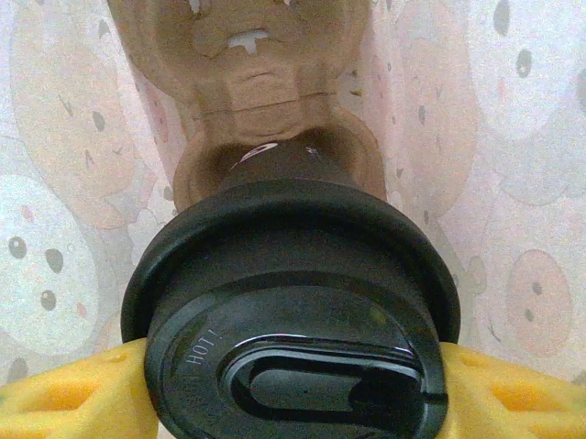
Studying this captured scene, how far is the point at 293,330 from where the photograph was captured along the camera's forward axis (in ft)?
0.241

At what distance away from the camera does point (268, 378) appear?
0.257 ft

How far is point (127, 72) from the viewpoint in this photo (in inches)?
5.77

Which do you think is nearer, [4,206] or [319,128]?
[4,206]

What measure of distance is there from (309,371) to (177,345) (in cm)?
2.9

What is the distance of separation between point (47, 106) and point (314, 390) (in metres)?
0.106

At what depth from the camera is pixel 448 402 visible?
8.0 cm

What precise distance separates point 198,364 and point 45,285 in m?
0.052

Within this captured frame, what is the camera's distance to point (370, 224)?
0.254 ft

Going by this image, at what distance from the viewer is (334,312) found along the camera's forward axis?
72 millimetres

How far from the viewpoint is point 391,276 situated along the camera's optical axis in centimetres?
7.4

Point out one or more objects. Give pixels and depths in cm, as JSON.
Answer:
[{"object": "brown pulp cup carrier", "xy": [247, 82], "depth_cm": 17.0}, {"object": "takeout coffee", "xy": [293, 330], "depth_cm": 7.3}]

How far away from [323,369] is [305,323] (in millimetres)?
13

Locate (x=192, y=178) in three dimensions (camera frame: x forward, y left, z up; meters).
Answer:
(0.177, 0.049, 0.020)

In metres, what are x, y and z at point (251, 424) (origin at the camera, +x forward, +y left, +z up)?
(0.083, 0.010, -0.048)

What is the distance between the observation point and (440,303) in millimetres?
89

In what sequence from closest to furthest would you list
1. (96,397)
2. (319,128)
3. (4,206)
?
(96,397)
(4,206)
(319,128)

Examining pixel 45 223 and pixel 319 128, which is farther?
pixel 319 128
